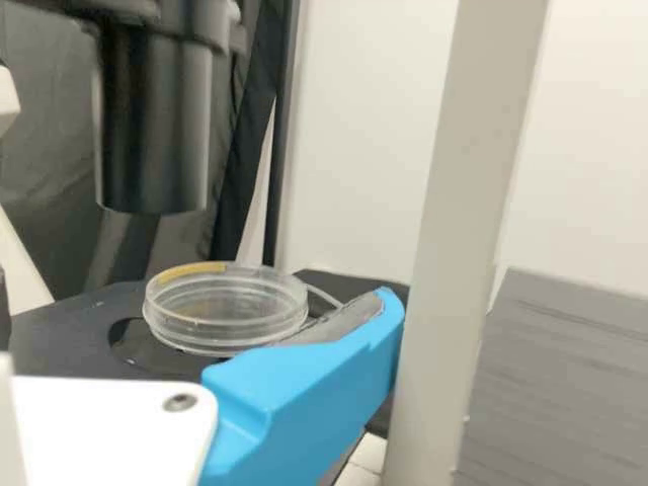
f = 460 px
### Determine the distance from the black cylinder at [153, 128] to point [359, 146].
836 millimetres

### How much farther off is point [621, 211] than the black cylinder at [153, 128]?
That's about 592 millimetres.

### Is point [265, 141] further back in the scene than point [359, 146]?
Yes

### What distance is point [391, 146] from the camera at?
It's roughly 969 millimetres from the lens.

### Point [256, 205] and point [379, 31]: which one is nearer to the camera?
Point [379, 31] is closer to the camera.

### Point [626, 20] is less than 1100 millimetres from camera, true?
Yes

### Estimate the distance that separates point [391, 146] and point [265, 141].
The distance is about 351 millimetres.

